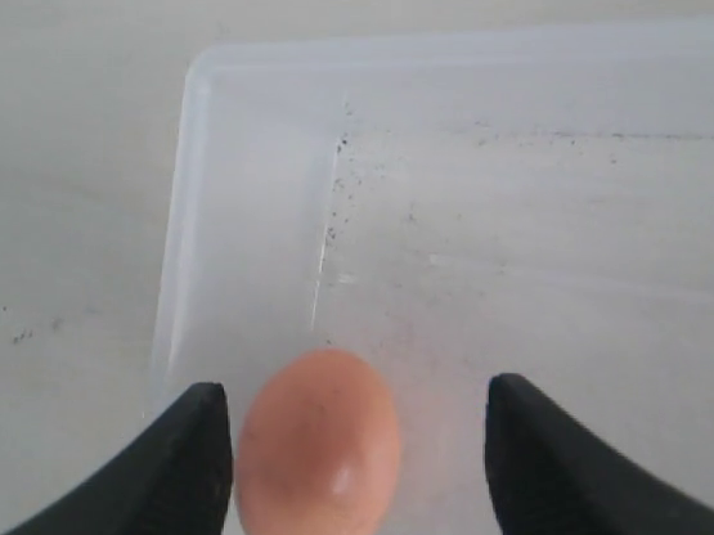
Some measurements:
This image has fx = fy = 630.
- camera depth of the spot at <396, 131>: 18.3 cm
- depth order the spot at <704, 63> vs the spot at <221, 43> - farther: the spot at <221, 43>
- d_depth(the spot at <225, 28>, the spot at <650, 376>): 6.4 cm
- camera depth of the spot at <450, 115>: 17.5 cm
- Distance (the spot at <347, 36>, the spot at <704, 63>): 9.7 cm
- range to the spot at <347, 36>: 19.3 cm
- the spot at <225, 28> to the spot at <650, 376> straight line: 16.9 cm
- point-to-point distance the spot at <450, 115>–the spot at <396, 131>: 1.7 cm
